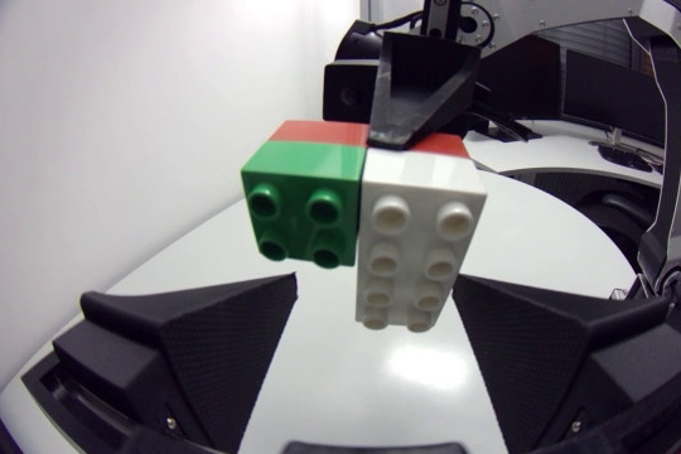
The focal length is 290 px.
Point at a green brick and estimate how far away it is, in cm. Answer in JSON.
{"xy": [303, 207], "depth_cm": 7.1}
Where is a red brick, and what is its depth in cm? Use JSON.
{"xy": [319, 133], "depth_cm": 8.7}
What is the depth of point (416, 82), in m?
0.13
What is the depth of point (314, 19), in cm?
84.6
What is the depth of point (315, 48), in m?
0.90
